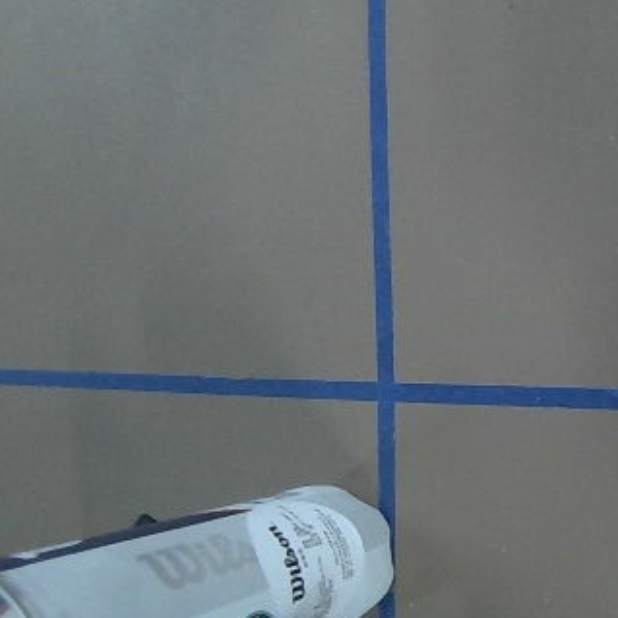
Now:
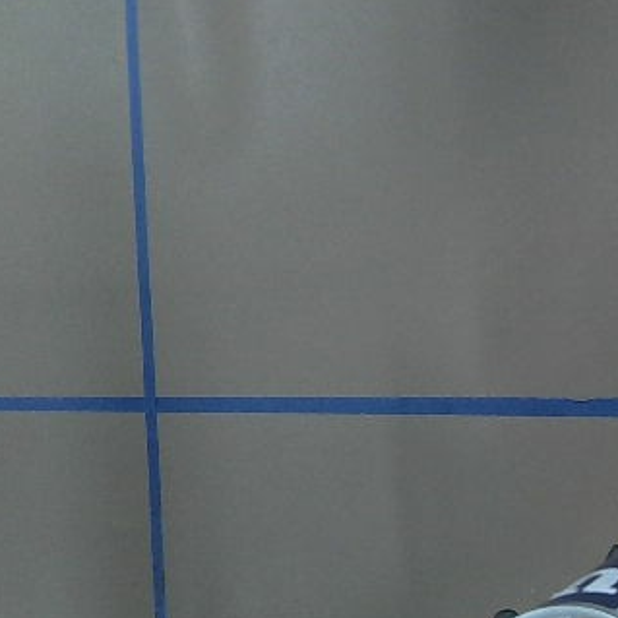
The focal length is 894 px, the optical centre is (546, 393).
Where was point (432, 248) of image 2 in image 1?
[112, 231]
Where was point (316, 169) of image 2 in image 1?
[13, 150]
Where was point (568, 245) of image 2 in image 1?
[226, 232]
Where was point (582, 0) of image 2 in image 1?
[240, 3]
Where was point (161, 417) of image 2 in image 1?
out of view
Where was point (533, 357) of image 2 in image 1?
[195, 338]
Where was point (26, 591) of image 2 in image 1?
out of view
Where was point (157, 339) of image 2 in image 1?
out of view
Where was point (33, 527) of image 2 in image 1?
out of view
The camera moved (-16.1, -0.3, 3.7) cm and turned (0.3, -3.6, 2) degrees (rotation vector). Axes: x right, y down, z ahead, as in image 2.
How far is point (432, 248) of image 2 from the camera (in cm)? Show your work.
In image 1: (112, 231)
Lens distortion: small
Corrected for the turn = (112, 231) rotated by (-0.3, 3.6, -2) degrees = (175, 254)
Shift in x = 175 − 432 = -257 px
Pixels from centre = 175 − 546 = -371 px
Depth = (focal length × move right − pixels from centre × move ahead) / shift = (894 × (-16.1) − (-371) × 3.7) / (-257) = (-14393.4 − (-1372.7)) / (-257) = -13020.7 / (-257) = 50.7 cm
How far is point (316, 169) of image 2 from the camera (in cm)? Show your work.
In image 1: (13, 150)
Lens distortion: small
Corrected for the turn = (13, 150) rotated by (-0.3, 3.6, -2) degrees = (79, 180)
Shift in x = 79 − 316 = -237 px
Pixels from centre = 79 − 546 = -467 px
Depth = (focal length × move right − pixels from centre × move ahead) / shift = (894 × (-16.1) − (-467) × 3.7) / (-237) = (-14393.4 − (-1727.9)) / (-237) = -12665.5 / (-237) = 53.4 cm
